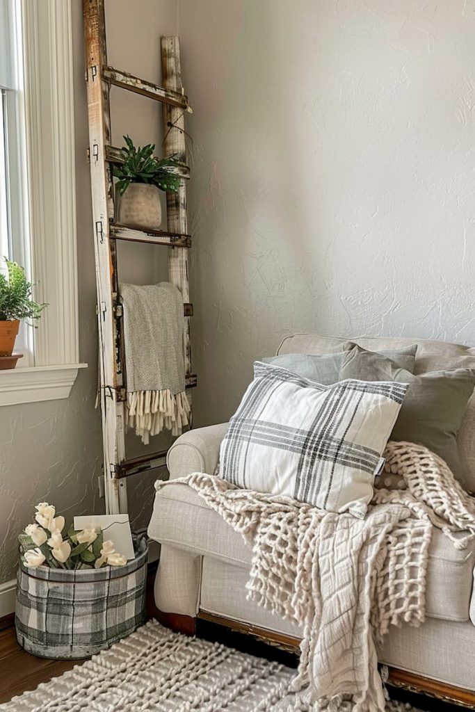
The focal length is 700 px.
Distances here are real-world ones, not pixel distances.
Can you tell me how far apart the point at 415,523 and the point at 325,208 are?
1.40 meters

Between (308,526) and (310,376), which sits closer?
(308,526)

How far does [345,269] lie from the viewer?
2.66 m

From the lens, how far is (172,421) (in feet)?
8.75

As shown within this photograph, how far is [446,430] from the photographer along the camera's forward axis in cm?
198

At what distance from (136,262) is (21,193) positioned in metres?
0.58

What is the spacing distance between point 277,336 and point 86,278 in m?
0.80

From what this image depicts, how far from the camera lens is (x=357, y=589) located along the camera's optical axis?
165 centimetres

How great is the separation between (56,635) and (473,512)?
1220 millimetres

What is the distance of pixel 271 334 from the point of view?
286cm

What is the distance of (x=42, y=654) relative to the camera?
2.02 meters

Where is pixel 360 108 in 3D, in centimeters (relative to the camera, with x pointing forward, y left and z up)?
(259, -46, 92)

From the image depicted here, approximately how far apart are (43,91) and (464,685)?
2.19 metres

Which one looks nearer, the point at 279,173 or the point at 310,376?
the point at 310,376

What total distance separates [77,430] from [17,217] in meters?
0.79

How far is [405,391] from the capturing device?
194cm

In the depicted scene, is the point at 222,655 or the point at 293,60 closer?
the point at 222,655

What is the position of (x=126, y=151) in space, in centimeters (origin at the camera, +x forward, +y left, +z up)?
(251, 40, 74)

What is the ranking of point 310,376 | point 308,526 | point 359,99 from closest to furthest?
point 308,526, point 310,376, point 359,99

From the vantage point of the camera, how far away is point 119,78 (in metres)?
2.49

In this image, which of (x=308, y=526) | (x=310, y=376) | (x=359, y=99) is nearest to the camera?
(x=308, y=526)

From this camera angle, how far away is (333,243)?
2684 millimetres

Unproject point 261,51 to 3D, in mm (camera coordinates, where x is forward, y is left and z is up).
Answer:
(2805, -95, 1230)
